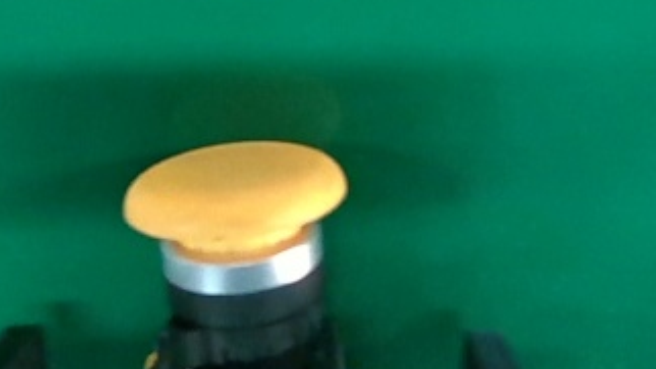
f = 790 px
Q1. Longest side of the yellow button seen at (233, 200) — how long? Reply in plain English.
A1. The span of the yellow button seen at (233, 200) along its longest direction is 0.040 meters.

